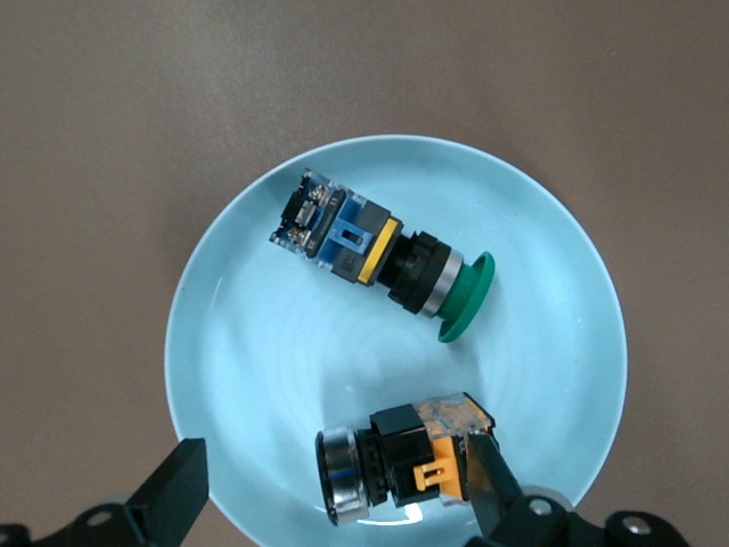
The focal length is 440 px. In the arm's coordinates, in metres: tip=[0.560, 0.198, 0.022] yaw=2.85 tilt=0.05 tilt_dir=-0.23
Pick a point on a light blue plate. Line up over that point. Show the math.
Light blue plate: pixel (252, 343)
Spot straight below the gripper: (340, 445)
Offset right in the picture ≈ -0.042 m
Offset up in the picture ≈ 0.031 m
Picture right, in the arm's axes = (cos(yaw), sin(yaw)) = (cos(2.85), sin(2.85)) = (-0.958, 0.287)
Picture up, in the arm's axes = (-sin(yaw), cos(yaw)) = (-0.287, -0.958)
Move = offset right × picture right + offset up × picture up = -0.042 × (-0.958, 0.287) + 0.031 × (-0.287, -0.958) = (0.031, -0.042) m
Goal = tip + move = (0.560, 0.198) + (0.031, -0.042) = (0.591, 0.156) m
Length of the move = √(0.031² + (-0.042)²) = 0.052 m
Lined up before the move (within 0.02 m)? 0.052 ≥ 0.02, so no
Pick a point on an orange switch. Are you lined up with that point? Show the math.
Orange switch: pixel (399, 459)
Spot straight below the gripper: (340, 445)
Offset right in the picture ≈ 0.022 m
Offset up in the picture ≈ -0.003 m
Picture right, in the arm's axes = (cos(yaw), sin(yaw)) = (cos(2.85), sin(2.85)) = (-0.958, 0.287)
Picture up, in the arm's axes = (-sin(yaw), cos(yaw)) = (-0.287, -0.958)
Move = offset right × picture right + offset up × picture up = 0.022 × (-0.958, 0.287) + (-0.003) × (-0.287, -0.958) = (-0.020, 0.009) m
Goal = tip + move = (0.560, 0.198) + (-0.020, 0.009) = (0.540, 0.207) m
Length of the move = √((-0.020)² + 0.009²) = 0.022 m
Lined up (within 0.02 m)? 0.022 ≥ 0.02, so no
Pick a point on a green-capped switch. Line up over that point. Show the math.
Green-capped switch: pixel (382, 256)
Spot straight below the gripper: (340, 445)
Offset right in the picture ≈ 0.017 m
Offset up in the picture ≈ 0.070 m
Picture right, in the arm's axes = (cos(yaw), sin(yaw)) = (cos(2.85), sin(2.85)) = (-0.958, 0.287)
Picture up, in the arm's axes = (-sin(yaw), cos(yaw)) = (-0.287, -0.958)
Move = offset right × picture right + offset up × picture up = 0.017 × (-0.958, 0.287) + 0.070 × (-0.287, -0.958) = (-0.036, -0.062) m
Goal = tip + move = (0.560, 0.198) + (-0.036, -0.062) = (0.524, 0.136) m
Length of the move = √((-0.036)² + (-0.062)²) = 0.072 m
Lined up before the move (within 0.02 m)? 0.072 ≥ 0.02, so no
